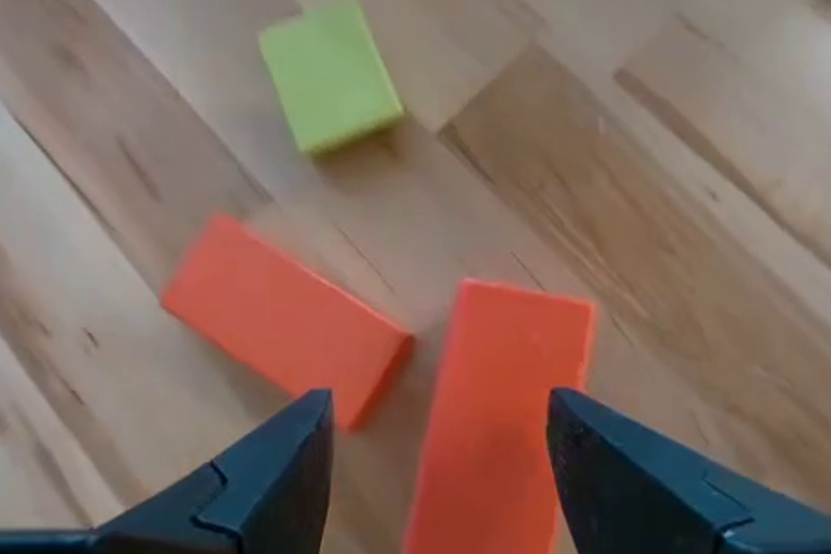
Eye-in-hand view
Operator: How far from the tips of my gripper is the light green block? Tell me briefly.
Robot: That's about 0.093 m.
